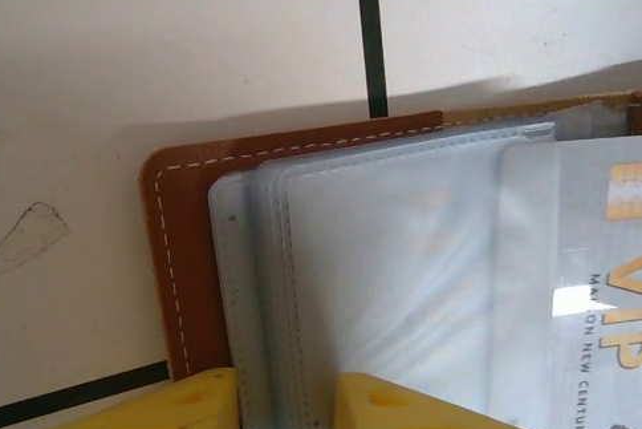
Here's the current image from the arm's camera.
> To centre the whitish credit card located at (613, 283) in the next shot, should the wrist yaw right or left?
right
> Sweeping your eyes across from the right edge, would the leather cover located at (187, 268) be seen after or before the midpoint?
after
